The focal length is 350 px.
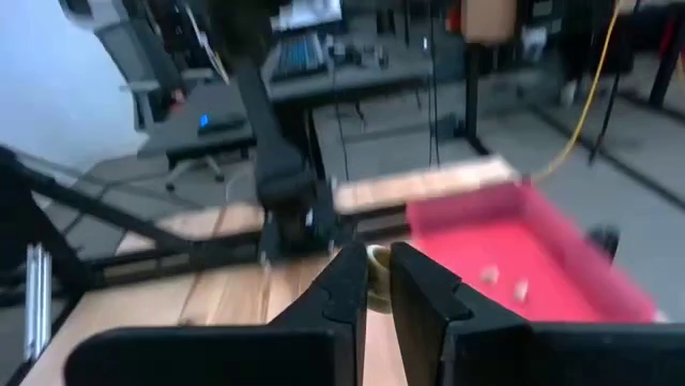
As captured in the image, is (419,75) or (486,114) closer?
(419,75)

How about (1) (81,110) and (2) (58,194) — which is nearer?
(2) (58,194)

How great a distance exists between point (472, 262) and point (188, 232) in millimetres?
507

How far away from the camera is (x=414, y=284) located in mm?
75

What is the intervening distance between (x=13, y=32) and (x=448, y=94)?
339.0 cm

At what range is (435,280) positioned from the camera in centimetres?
7.6

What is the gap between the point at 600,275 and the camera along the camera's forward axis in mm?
380

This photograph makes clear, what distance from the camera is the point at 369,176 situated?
234.2 centimetres

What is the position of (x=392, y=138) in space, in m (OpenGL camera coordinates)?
(0.344, 0.427, -2.767)

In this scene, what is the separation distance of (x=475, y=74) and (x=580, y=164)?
0.88 metres

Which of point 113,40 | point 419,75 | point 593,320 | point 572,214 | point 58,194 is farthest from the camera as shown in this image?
point 113,40

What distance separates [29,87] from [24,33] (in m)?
0.35

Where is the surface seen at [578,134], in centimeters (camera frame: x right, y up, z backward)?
(159.8, 40.4, -239.9)

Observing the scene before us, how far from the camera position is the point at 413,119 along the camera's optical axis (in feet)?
9.95

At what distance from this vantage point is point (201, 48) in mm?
2835

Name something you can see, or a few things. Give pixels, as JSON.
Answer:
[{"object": "small pale yellowish trinket", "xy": [377, 271]}]

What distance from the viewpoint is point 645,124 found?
94.60 inches

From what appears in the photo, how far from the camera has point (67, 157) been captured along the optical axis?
108.41 inches
